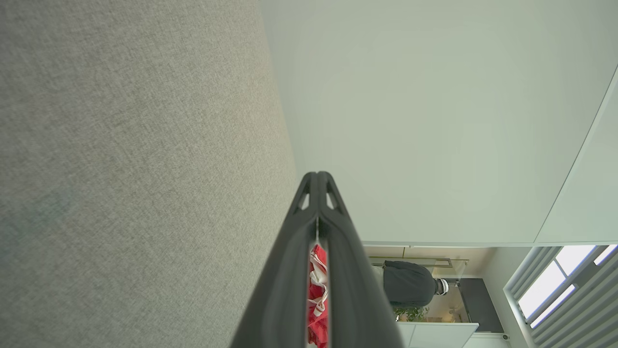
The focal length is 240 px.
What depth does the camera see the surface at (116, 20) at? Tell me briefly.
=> The depth is 0.143 m.
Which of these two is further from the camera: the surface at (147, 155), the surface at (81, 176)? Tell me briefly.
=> The surface at (147, 155) is the more distant one.
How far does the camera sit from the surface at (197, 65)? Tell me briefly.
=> I'd estimate 0.219 m.
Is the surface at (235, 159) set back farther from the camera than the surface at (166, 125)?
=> yes
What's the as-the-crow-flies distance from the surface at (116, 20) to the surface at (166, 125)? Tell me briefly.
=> I'd say 0.073 m.
